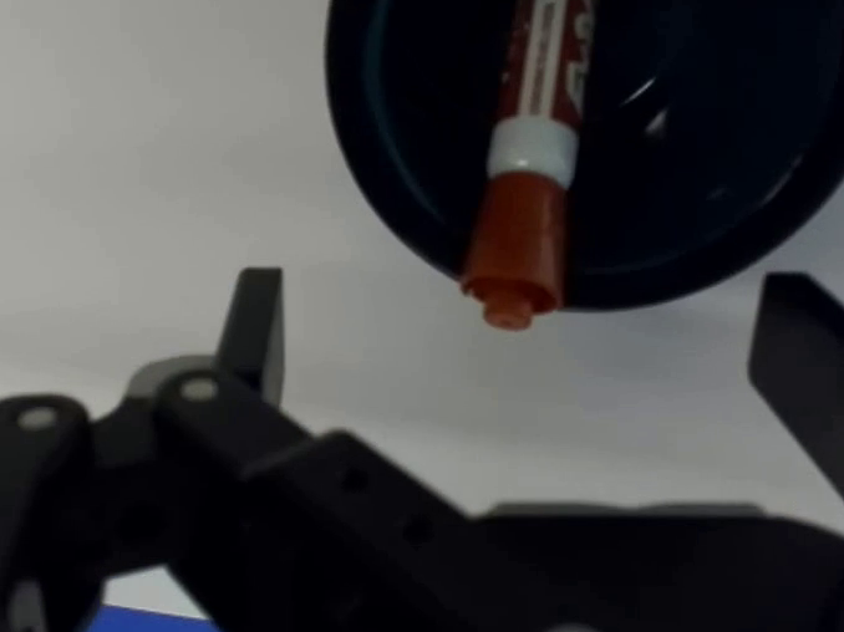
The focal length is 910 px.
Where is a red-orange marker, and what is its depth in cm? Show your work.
Pixel: (538, 112)
Edges: (499, 101), (584, 110)
Apparent size = √((584 - 499)² + (110 - 101)²) = 85 px
True size ≈ 1.7 cm
Distance = focal length · true size / apparent size = 910 · 1.7 / 85 = 18.2 cm
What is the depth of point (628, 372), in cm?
29.5
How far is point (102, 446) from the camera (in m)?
0.11
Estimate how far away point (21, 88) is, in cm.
26.8
